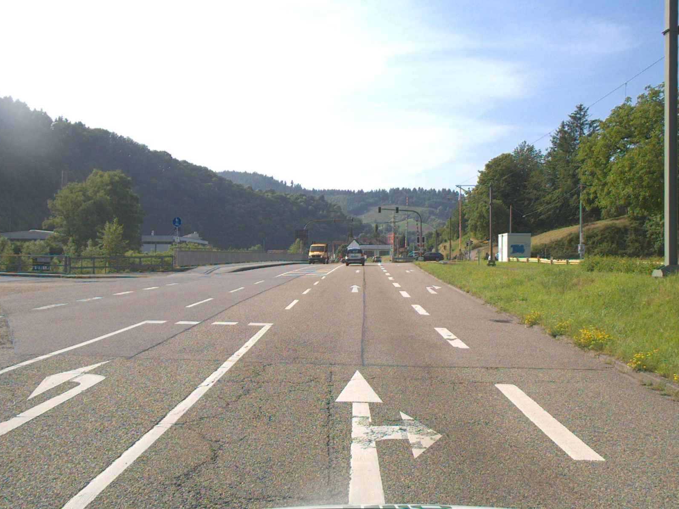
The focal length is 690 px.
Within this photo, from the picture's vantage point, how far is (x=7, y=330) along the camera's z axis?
11411mm

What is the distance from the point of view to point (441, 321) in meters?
14.3

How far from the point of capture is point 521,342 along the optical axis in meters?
11.2

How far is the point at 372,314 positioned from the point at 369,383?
8.06 metres

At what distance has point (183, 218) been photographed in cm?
4222

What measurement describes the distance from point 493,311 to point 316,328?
20.9 feet

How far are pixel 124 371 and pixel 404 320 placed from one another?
24.9 ft

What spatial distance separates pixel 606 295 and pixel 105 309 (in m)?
11.0

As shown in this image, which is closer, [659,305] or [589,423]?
[589,423]

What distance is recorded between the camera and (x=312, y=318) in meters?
14.3

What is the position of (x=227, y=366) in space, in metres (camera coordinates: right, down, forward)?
(-1.37, 1.31, 8.45)

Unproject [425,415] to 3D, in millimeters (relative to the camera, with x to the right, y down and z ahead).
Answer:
(779, 1394, 6227)

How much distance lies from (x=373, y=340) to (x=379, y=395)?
423 centimetres

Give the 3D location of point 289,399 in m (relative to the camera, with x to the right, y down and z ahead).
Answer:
(-0.49, 1.36, 6.73)

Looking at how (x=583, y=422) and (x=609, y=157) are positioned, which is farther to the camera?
(x=609, y=157)

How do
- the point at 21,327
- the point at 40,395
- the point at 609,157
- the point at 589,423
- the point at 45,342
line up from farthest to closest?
the point at 609,157 → the point at 21,327 → the point at 45,342 → the point at 40,395 → the point at 589,423

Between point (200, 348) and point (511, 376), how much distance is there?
440cm

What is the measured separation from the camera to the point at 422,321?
14.3 metres

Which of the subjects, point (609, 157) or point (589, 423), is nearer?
point (589, 423)

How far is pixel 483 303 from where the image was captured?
1915cm

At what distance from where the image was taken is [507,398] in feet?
23.1

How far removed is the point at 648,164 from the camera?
144 feet

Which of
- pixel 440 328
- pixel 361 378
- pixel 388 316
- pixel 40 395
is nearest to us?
pixel 40 395
